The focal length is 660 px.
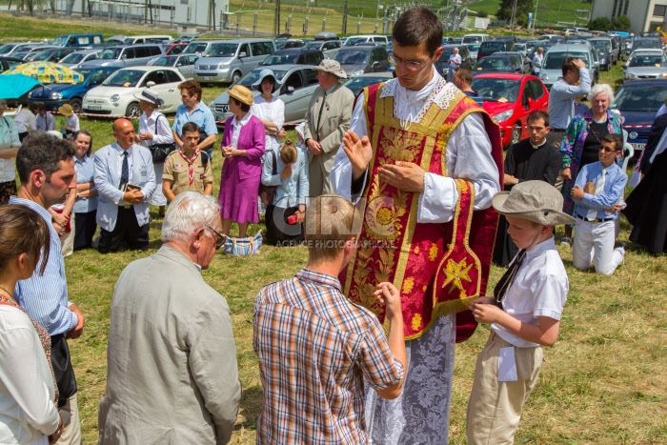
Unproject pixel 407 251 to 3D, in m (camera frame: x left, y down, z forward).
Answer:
(-0.37, 0.14, 3.33)

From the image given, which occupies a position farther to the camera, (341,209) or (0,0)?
(0,0)

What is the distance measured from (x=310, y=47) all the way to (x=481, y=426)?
2984 centimetres

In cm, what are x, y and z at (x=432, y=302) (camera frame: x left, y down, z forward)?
(-50, 40, 335)

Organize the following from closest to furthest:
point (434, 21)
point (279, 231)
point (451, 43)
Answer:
point (434, 21) → point (279, 231) → point (451, 43)

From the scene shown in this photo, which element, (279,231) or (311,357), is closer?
(311,357)

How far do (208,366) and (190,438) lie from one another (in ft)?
1.07

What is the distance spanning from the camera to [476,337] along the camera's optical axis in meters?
5.76

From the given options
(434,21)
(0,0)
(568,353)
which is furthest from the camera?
(0,0)

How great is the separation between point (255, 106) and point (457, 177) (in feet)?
21.4

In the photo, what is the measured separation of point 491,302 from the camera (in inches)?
132

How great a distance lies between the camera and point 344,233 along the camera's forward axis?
245cm

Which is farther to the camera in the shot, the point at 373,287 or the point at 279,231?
the point at 279,231

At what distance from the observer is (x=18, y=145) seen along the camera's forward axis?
8.70 metres

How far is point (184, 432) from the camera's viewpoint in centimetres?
262

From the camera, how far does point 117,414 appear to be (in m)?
2.67

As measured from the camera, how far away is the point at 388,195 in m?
3.40

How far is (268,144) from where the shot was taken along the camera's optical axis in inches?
347

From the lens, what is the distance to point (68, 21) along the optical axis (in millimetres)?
59031

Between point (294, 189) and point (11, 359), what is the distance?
6215mm

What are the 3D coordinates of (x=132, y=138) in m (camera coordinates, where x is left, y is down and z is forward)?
(2.44, -1.02, 8.07)

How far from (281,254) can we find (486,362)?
5.01 metres

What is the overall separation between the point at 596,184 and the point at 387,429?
501 centimetres
